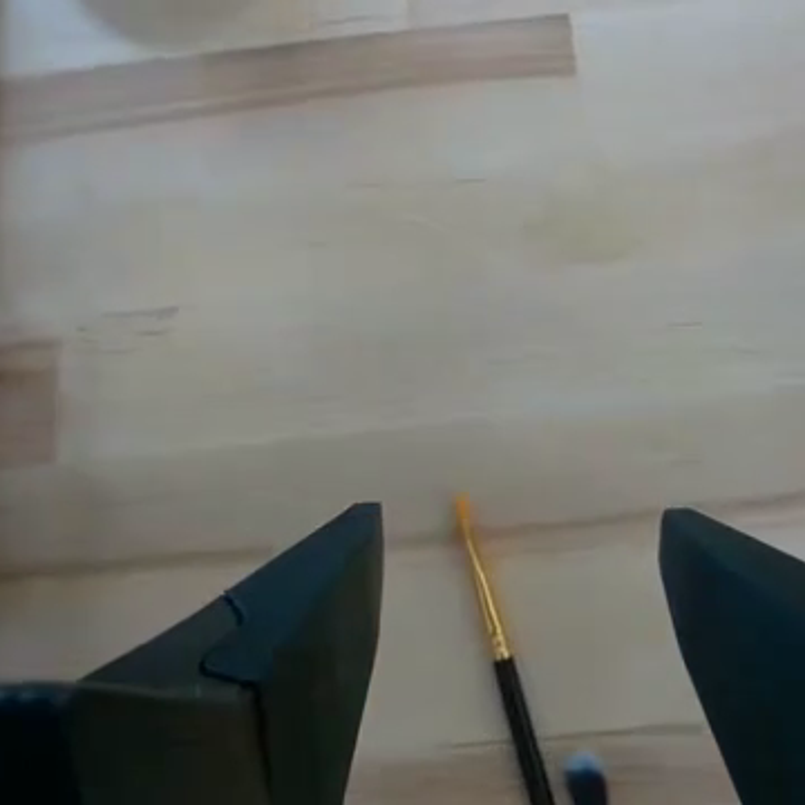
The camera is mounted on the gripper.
Q1. Does the ray from the fingers go within 5 centimeters of the thin brush handle at pixel (508,680)?
A1. no

Q2. The thin brush handle at pixel (508,680): how far in front of the fingers, along the direction the hand points? Measure in centimetres. Digits only.
A2. 6.2

